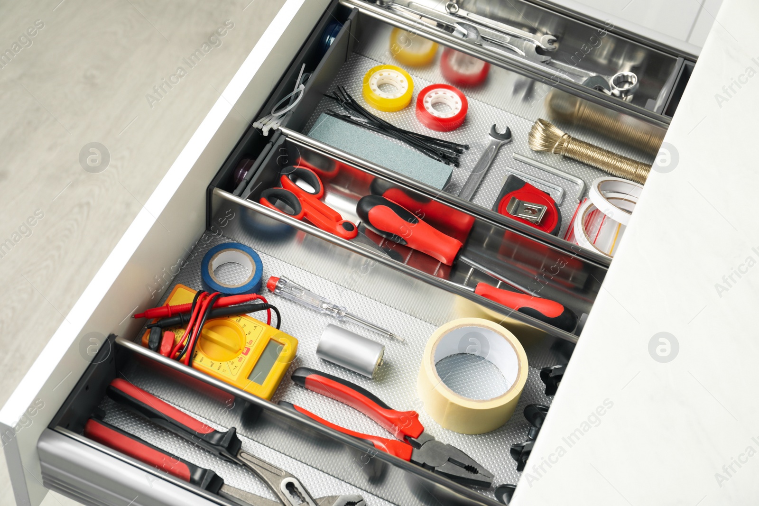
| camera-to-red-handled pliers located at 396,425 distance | 83.8 centimetres |
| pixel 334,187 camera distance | 97.7 centimetres |
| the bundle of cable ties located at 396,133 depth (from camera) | 102.2 centimetres |
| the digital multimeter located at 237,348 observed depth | 85.7 centimetres |
